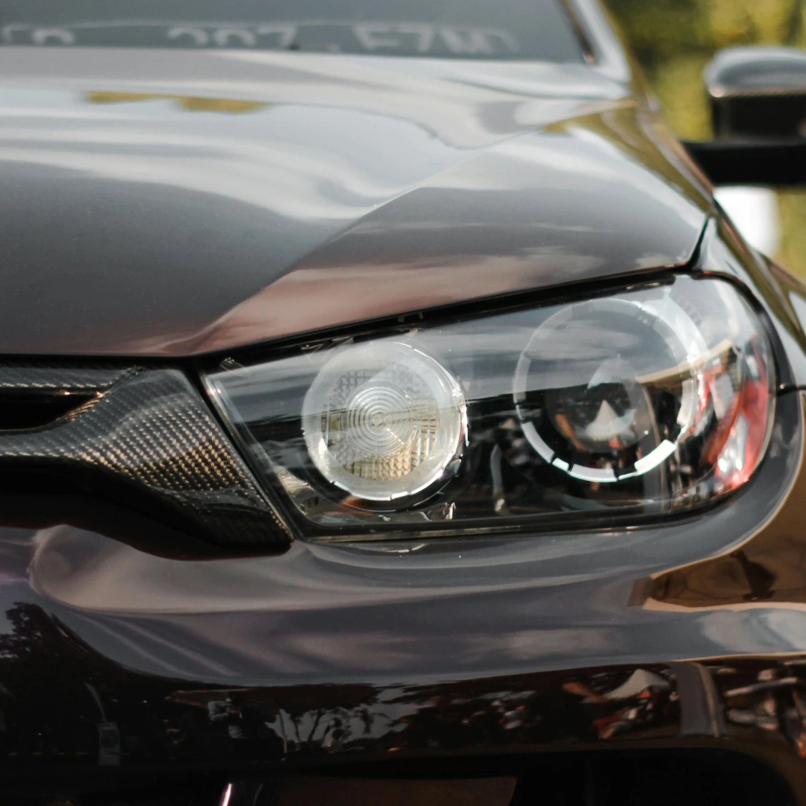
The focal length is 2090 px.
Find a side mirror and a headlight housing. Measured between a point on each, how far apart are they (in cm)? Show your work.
Side mirror: at (799, 119), depth ≈ 234.4 cm
Headlight housing: at (515, 413), depth ≈ 143.7 cm
Gap in the image plane ≈ 47.8 cm
Depth gap = 234.4 - 143.7 = 90.7 cm
Straight-line distance = √(gap in the image plane² + depth gap²) = √(47.8² + 90.7²) = 102.5 cm
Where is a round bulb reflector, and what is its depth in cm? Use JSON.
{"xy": [383, 421], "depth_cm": 143.2}
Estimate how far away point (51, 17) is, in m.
2.141
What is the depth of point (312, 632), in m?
1.327
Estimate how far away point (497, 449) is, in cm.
143.2
